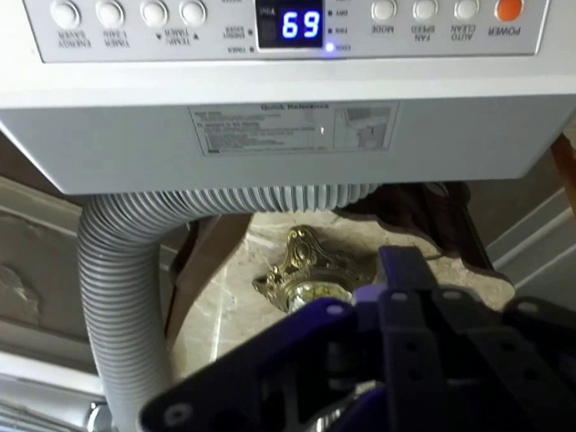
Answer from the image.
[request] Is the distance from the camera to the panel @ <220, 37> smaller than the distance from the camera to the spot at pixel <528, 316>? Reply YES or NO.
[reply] NO
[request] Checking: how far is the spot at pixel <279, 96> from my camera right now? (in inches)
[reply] 12.0 inches
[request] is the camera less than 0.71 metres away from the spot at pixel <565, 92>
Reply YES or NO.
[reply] YES
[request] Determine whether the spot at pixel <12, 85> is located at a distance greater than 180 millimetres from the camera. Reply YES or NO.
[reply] YES
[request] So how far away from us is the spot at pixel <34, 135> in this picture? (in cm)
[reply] 35.3 centimetres
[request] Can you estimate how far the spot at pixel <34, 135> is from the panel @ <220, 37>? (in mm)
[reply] 167 millimetres
